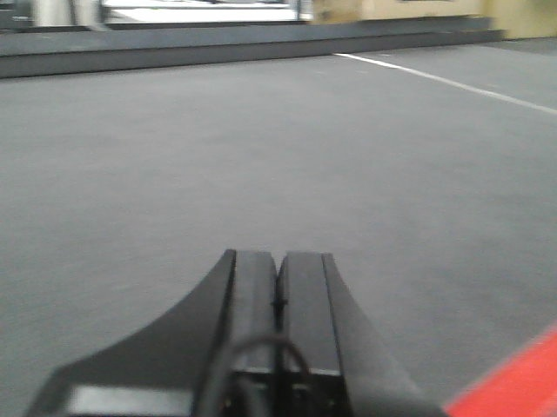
Along the camera's viewing axis, the surface at (87, 165) is 53 cm out.
The estimated distance from the surface at (95, 183) to the surface at (411, 348) is 37 cm.
Looking through the camera, the surface at (239, 63) is about 116 cm away.
From where the picture was taken, the surface at (282, 181) is about 50 cm away.
The surface at (95, 183) has a depth from the camera of 49 cm.
The surface at (411, 348) sits 27 cm from the camera.
Looking through the camera, the surface at (54, 360) is about 25 cm away.
The depth at the surface at (49, 186) is 48 cm.
